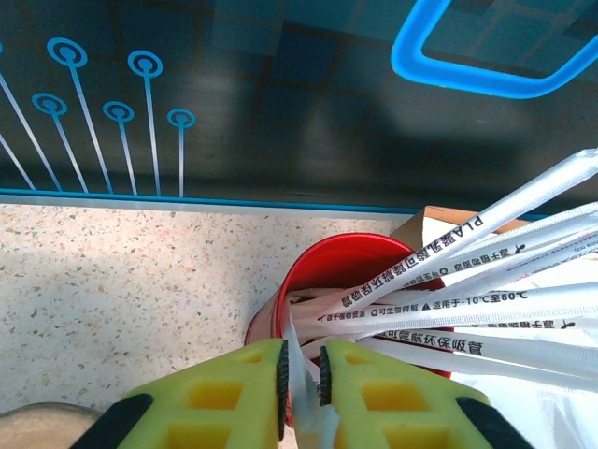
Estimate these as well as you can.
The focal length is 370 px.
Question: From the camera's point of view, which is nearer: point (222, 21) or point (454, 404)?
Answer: point (454, 404)

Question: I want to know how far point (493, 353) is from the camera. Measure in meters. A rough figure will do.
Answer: 0.16 m

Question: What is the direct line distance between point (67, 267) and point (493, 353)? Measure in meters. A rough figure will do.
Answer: 0.27 m

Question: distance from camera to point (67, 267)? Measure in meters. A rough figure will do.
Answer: 0.25 m

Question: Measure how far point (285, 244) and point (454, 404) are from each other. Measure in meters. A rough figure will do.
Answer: 0.25 m

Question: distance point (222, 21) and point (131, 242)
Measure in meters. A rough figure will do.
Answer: 0.17 m

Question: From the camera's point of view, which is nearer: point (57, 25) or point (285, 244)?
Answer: point (57, 25)

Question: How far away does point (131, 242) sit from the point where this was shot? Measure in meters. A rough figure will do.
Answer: 0.27 m

